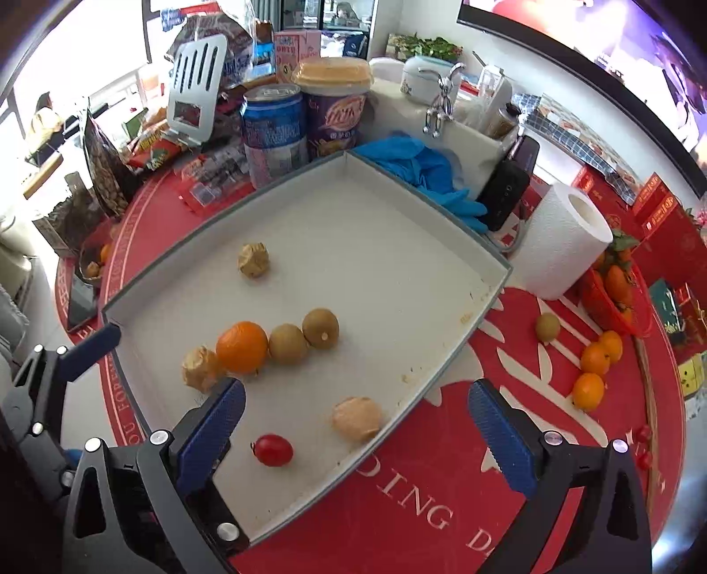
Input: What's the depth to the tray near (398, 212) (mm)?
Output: 247 millimeters
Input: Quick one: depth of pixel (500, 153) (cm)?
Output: 20.4 centimeters
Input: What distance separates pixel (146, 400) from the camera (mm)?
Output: 142 millimeters
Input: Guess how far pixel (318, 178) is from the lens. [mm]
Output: 249 millimeters
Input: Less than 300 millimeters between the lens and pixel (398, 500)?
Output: yes
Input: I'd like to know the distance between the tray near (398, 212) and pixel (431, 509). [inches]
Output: 9.7 inches
